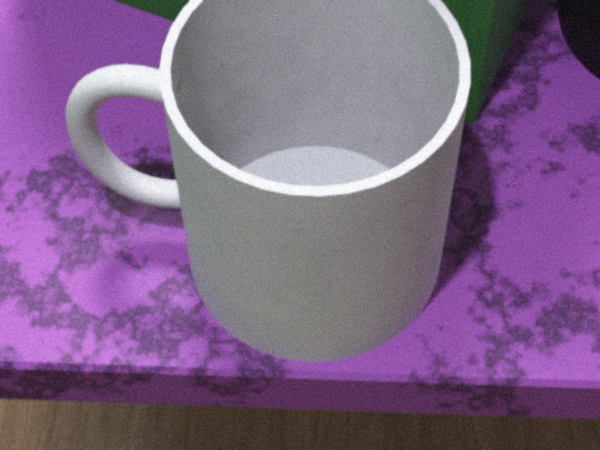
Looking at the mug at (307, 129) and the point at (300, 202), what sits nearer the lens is the point at (300, 202).
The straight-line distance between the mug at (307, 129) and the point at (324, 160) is 1.4 cm.
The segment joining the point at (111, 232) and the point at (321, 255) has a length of 11.7 cm.
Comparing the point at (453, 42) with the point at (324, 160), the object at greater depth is the point at (324, 160).
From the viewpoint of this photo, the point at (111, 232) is 46.8 cm away.
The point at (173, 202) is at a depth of 44.3 cm.
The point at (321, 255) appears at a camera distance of 37.8 cm.
